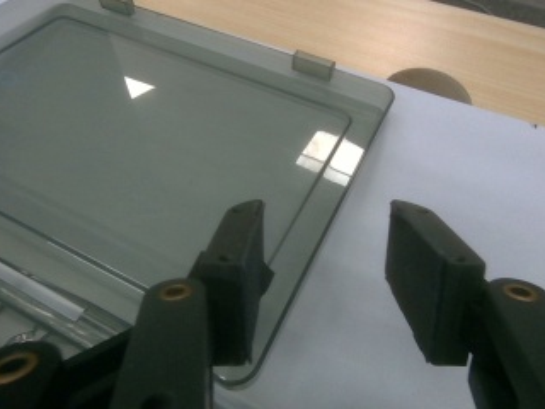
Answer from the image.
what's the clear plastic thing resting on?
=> It's resting on a white sheet or surface.
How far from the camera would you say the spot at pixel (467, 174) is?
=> 6.0 inches
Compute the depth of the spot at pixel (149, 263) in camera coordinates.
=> 5.7 inches
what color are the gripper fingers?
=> black or very dark grey
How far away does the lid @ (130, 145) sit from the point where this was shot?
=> 6.8 inches
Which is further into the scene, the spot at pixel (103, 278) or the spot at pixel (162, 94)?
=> The spot at pixel (162, 94)
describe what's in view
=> Two dark gripper fingers are open above a white surface, with a see-through plastic lid or case on the left and a wood-look surface behind.
